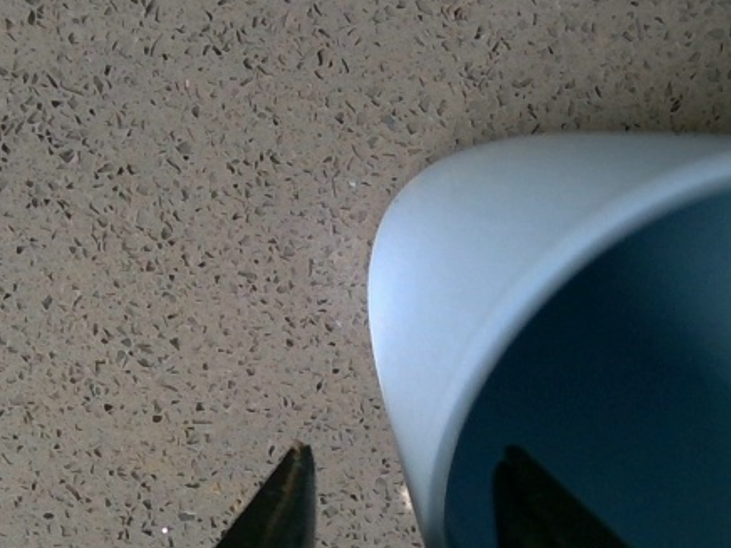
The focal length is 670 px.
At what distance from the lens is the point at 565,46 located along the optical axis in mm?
178

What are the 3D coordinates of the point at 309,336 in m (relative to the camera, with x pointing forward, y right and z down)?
(0.176, -0.015, 0.017)

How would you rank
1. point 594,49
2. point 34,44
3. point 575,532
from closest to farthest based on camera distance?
point 575,532 < point 34,44 < point 594,49

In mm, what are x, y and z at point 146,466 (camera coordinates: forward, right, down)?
(174, -59, 52)

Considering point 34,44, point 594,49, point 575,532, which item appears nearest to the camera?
point 575,532

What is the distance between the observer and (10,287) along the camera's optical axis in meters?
0.162

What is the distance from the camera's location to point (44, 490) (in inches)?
6.69

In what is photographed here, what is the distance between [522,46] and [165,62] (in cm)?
8.9

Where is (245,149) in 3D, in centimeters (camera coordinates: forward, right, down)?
(16.7, -3.0, -3.0)

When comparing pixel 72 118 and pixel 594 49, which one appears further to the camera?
pixel 594 49

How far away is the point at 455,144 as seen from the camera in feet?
0.578

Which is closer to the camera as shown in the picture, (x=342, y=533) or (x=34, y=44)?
(x=34, y=44)

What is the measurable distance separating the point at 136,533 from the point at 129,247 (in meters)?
0.078

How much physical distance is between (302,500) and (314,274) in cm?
9.4

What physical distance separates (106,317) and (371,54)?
0.093 meters

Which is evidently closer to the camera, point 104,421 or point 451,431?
point 451,431

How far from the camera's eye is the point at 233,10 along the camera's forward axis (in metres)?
0.163

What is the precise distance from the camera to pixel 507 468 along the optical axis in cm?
8.7

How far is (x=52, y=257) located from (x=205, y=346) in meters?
0.043

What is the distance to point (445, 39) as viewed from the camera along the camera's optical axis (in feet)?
0.565

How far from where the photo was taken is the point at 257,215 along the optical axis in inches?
6.69

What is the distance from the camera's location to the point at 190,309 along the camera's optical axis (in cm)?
17.0
